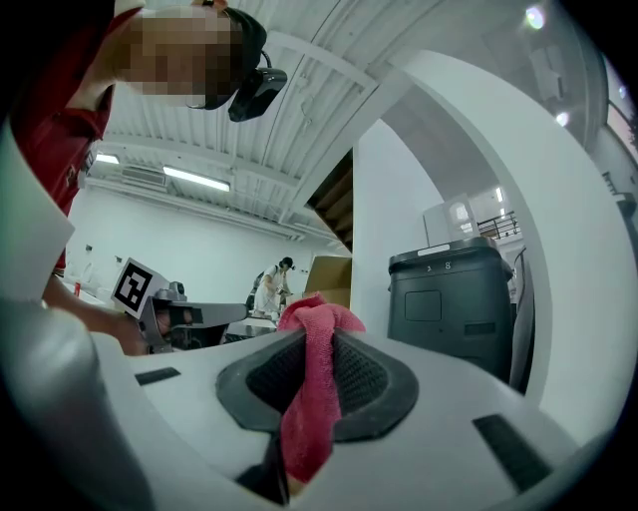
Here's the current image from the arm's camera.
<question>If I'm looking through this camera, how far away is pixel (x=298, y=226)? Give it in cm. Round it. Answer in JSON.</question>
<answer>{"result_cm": 315}</answer>
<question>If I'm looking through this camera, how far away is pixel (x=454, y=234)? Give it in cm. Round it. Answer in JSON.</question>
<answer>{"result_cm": 125}</answer>
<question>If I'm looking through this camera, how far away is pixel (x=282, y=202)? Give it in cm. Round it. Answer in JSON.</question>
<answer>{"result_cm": 281}</answer>
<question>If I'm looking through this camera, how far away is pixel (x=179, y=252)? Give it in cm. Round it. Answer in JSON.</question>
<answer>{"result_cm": 231}</answer>
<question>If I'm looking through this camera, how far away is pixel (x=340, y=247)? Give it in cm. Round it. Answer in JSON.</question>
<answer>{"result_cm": 403}</answer>
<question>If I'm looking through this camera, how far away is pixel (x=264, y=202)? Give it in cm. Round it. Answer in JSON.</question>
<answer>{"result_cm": 278}</answer>
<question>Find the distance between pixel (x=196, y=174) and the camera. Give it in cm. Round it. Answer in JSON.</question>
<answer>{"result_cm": 171}</answer>
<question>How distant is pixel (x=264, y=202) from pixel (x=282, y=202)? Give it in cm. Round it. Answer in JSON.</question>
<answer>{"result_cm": 36}</answer>
